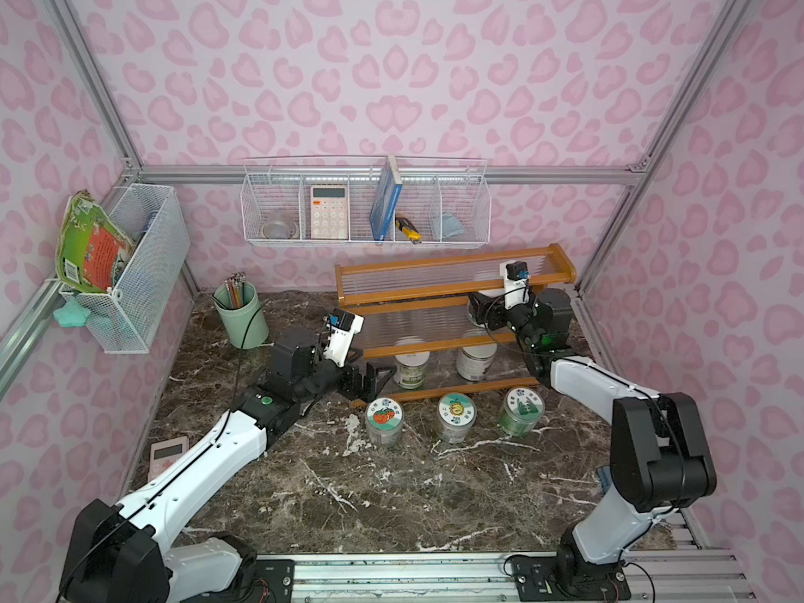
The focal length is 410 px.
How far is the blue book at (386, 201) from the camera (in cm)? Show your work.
Physical span ≈ 18.1 cm
Endpoints: (376, 240), (396, 162)
Span in pixels = √((396 - 376)² + (240 - 162)²) = 81 px
Depth = focal length × physical span / span in pixels = 410 × 18.1 / 81 = 91.6 cm
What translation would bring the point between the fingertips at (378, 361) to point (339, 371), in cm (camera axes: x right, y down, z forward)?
-6.7, 0.9, -8.5
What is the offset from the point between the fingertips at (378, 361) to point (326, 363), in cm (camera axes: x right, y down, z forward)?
-8.9, -0.4, -8.2
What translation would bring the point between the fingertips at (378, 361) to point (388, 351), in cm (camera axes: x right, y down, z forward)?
2.4, -1.0, 11.8
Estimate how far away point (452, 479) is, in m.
0.87
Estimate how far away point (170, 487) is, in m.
0.45
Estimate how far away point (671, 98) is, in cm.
86.3
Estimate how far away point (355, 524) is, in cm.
81.5
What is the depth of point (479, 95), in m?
0.87
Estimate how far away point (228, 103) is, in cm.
87.3
